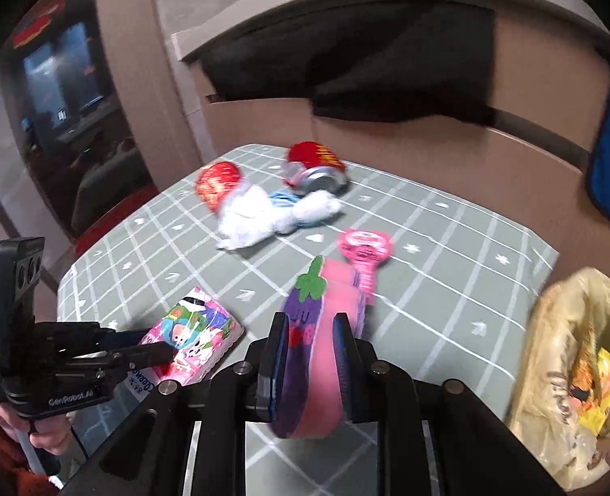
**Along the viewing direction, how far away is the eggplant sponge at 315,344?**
Its depth is about 102 mm.

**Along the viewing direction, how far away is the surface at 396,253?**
Its depth is about 243 mm.

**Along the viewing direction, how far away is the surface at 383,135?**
Its depth is about 340 mm.

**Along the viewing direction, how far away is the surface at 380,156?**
Its depth is about 369 mm.

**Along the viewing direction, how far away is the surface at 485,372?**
Its depth is about 138 mm.

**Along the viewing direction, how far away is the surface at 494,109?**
Its depth is about 196 mm.

